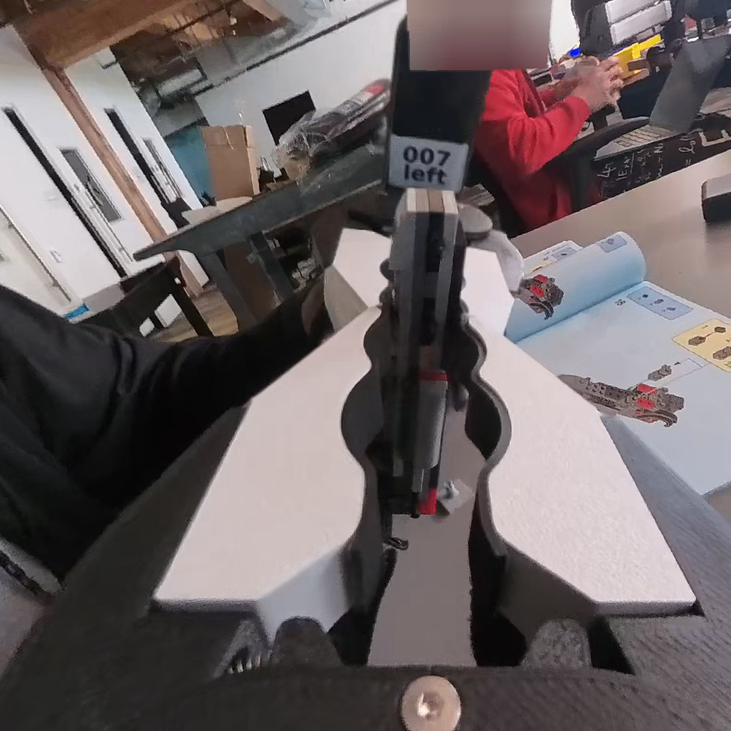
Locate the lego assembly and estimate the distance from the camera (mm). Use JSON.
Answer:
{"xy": [426, 410], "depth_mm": 144}

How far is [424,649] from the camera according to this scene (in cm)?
20.5

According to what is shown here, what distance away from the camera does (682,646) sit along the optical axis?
5.6 cm

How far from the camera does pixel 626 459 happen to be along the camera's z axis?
81 mm

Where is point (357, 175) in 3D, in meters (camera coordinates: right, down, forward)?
(-0.004, -0.654, 1.746)

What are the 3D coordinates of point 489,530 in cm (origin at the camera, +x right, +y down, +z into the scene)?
(1.9, 2.4, 7.2)

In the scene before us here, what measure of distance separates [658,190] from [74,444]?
1.950ft

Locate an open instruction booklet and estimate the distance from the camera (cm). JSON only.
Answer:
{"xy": [711, 377], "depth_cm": 24.6}

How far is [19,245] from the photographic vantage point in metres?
4.25

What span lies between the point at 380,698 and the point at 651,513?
0.155ft

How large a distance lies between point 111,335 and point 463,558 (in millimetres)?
345

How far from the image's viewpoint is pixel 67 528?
1.158 ft

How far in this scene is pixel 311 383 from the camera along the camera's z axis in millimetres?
104

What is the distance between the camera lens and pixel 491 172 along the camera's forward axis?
1211 mm

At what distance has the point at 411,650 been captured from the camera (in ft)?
0.68

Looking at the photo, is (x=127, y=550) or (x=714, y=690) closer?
(x=714, y=690)

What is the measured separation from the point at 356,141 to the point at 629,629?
71.35 inches
